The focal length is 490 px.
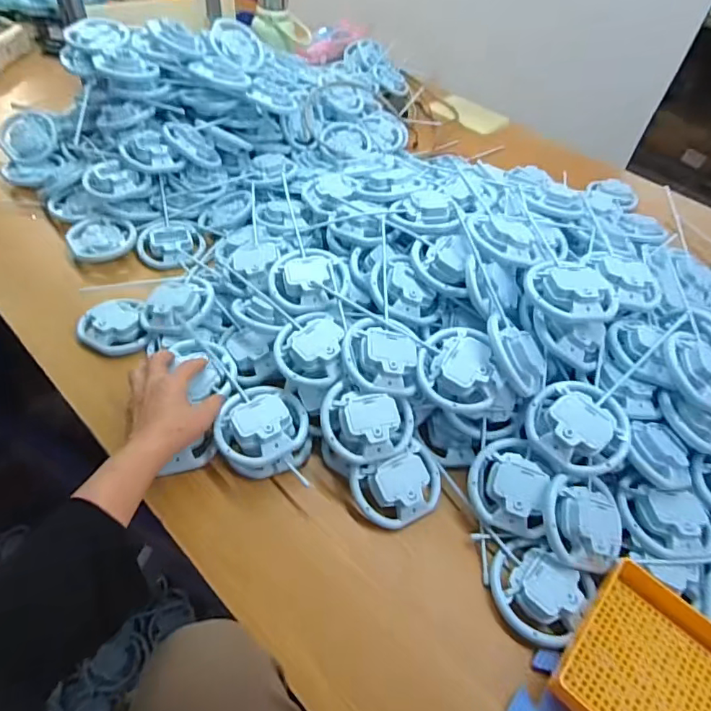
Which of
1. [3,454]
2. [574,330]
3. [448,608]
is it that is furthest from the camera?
[3,454]

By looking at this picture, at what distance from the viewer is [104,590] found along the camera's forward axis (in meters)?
0.386

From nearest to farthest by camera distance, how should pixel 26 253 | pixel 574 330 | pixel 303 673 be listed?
pixel 303 673, pixel 574 330, pixel 26 253

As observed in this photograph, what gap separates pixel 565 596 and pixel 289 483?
0.307 metres

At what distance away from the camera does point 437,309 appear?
2.160ft

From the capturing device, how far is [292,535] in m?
0.517

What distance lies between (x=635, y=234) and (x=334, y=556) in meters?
0.751

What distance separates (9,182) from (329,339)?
733mm

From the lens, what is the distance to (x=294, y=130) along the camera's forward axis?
0.983 metres

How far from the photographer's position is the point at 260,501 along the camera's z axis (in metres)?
0.541

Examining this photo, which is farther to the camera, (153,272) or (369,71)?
(369,71)

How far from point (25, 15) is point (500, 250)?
1.561m

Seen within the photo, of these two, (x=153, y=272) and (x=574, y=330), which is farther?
(x=153, y=272)

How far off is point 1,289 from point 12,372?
372mm

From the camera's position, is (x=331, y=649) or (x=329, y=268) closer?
(x=331, y=649)

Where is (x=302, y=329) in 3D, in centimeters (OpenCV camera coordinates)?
(-6.4, -3.1, 59.2)

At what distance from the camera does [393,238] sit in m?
0.695

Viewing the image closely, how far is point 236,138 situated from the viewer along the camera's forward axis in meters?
0.902

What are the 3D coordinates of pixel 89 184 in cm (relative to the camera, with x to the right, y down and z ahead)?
(-43.4, -27.9, 80.0)

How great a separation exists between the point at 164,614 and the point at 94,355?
2.422 ft

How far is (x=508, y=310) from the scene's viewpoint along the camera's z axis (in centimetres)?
61.3

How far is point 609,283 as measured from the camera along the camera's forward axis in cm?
59.8

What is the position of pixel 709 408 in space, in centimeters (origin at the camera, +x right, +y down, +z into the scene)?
(38.5, 5.8, 54.1)
